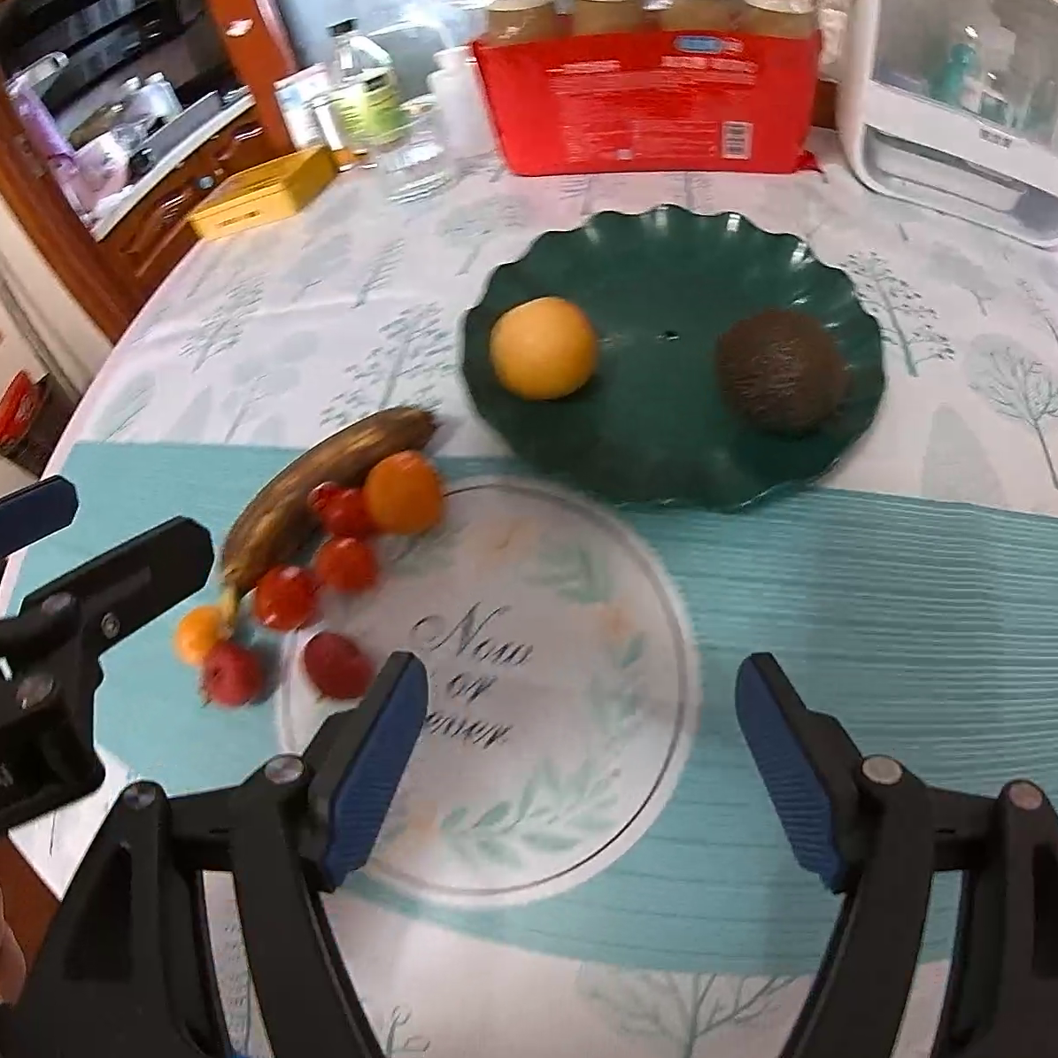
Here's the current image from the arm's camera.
**Question:** For a two-finger grasp, how wide is the yellow-orange citrus fruit?
(A) 5.6 cm
(B) 8.7 cm
(C) 13.4 cm
(D) 3.6 cm
**Answer:** (A) 5.6 cm

**Question:** Please determine how far apart the yellow-orange citrus fruit seen at column 544, row 346 and the dark avocado seen at column 783, row 385 are.
(A) 46.3 cm
(B) 29.0 cm
(C) 11.4 cm
(D) 18.2 cm
**Answer:** (C) 11.4 cm

**Question:** How much is the distance from the dark green scalloped plate seen at column 650, row 262 to the browned banana seen at column 302, row 481?
(A) 13.6 cm
(B) 25.6 cm
**Answer:** (B) 25.6 cm

**Question:** what is distance of the dark green scalloped plate to the camera
(A) 33.2 cm
(B) 53.4 cm
**Answer:** (A) 33.2 cm

